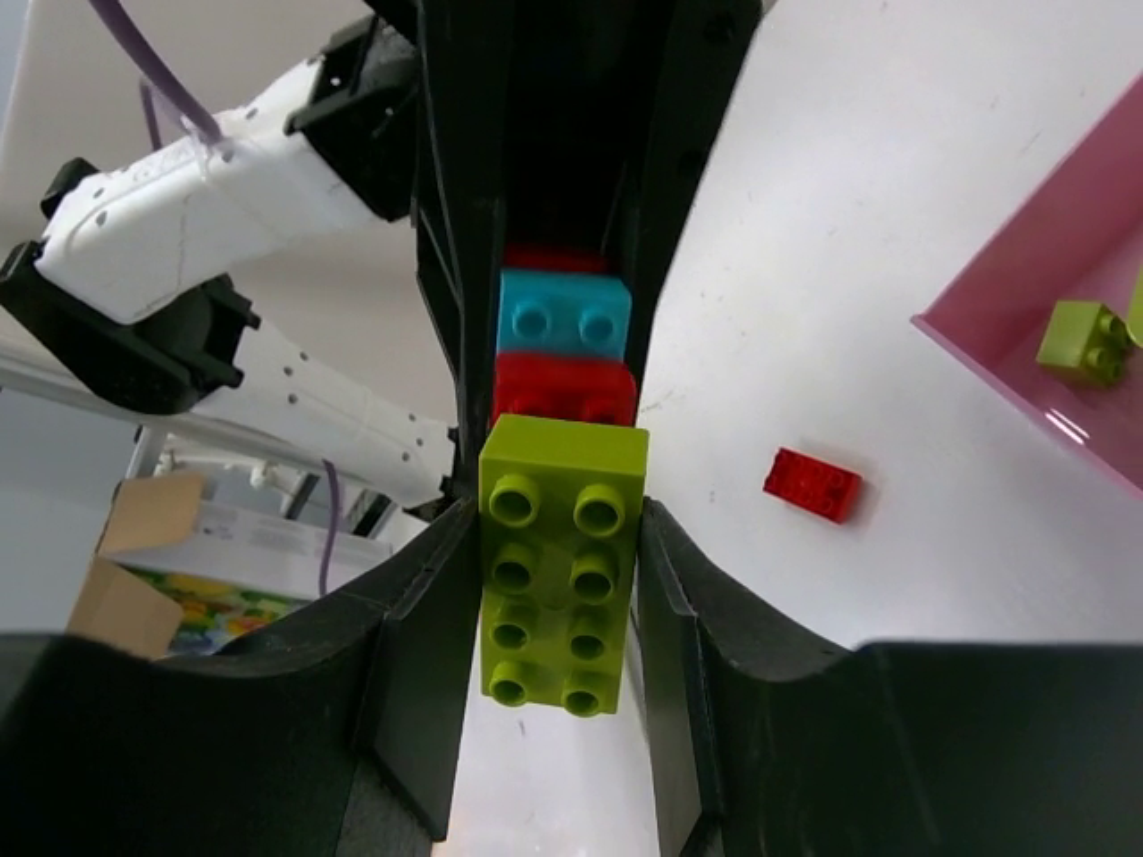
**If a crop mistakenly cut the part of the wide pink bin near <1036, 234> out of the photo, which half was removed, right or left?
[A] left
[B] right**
B

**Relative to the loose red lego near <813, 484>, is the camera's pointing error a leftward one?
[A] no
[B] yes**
B

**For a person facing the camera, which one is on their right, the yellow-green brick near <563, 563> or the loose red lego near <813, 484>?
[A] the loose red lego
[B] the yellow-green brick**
B

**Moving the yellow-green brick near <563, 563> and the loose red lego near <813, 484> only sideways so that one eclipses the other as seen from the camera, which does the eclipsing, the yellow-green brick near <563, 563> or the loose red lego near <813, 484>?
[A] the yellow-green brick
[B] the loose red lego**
A

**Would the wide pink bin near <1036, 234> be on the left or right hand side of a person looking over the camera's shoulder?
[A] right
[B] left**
A

